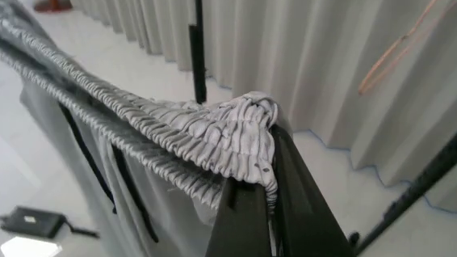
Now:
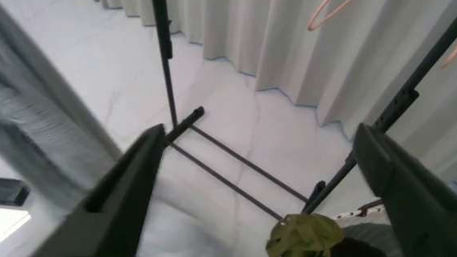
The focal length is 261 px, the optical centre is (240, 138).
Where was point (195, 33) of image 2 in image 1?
[226, 78]
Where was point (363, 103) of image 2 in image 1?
[401, 148]
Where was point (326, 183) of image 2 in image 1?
[361, 235]
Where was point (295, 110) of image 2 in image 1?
[328, 153]
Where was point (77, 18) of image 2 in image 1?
[123, 61]
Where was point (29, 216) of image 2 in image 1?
[60, 249]
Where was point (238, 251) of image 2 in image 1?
out of view
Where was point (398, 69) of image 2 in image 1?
[439, 115]
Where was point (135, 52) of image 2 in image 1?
[171, 92]
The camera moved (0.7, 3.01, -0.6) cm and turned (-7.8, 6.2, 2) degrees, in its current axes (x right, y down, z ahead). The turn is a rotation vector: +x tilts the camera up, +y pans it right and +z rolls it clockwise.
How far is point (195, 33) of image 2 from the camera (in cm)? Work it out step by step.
Same point in image 1: (226, 78)
Lens distortion: small
Without the rotation = (226, 78) rotated by (7.8, -6.2, -2) degrees = (193, 39)
Shift in y = 39 − 33 = 6 px, too small to triangulate
Estimated depth ≈ 164.9 cm
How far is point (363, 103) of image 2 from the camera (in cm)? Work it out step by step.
Same point in image 1: (401, 148)
Lens distortion: small
Without the rotation = (401, 148) rotated by (7.8, -6.2, -2) degrees = (365, 108)
Shift in y = 108 − 103 = 5 px, too small to triangulate
Estimated depth ≈ 124.8 cm
